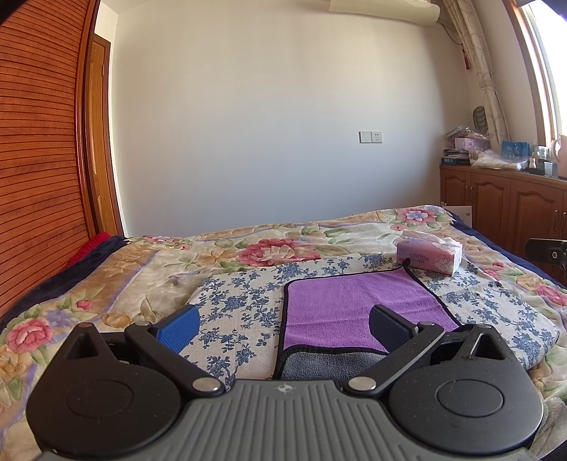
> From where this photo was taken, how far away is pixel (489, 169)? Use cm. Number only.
119.5
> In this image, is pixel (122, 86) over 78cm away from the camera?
Yes
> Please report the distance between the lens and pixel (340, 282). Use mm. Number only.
563
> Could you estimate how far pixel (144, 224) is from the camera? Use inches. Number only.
73.1
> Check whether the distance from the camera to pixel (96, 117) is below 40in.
No
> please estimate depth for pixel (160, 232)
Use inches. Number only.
74.1
